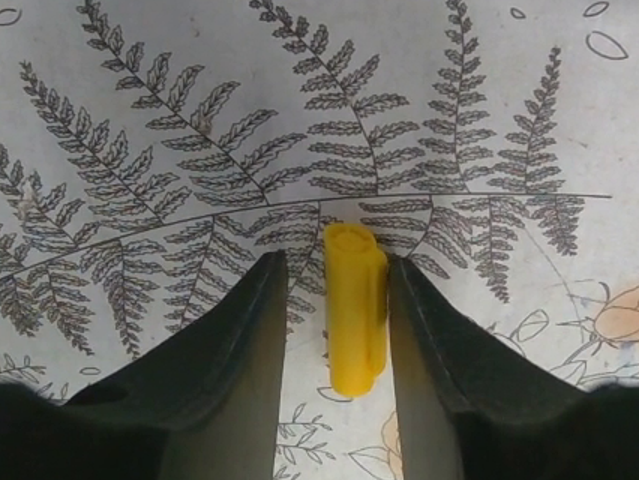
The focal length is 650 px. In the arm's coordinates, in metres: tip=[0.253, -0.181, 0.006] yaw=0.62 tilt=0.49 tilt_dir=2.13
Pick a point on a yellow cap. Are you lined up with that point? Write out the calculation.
Yellow cap: at (356, 324)
Going straight down, the gripper lands at: (340, 269)
Error right in the image ~ 0.004 m
Error up in the image ~ -0.010 m
Image right, in the arm's axes = (cos(yaw), sin(yaw)) = (cos(0.62), sin(0.62)) = (0.814, 0.581)
Image up, in the arm's axes = (-sin(yaw), cos(yaw)) = (-0.581, 0.814)
Move = error right * image right + error up * image up = 0.004 * (0.814, 0.581) + (-0.010) * (-0.581, 0.814) = (0.009, -0.006) m
New position = tip + move = (0.253, -0.181) + (0.009, -0.006) = (0.262, -0.187) m
Length of the move = sqrt(0.009**2 + (-0.006)**2) = 0.011 m
Lined up (within 0.02 m)? 0.011 < 0.02, so yes
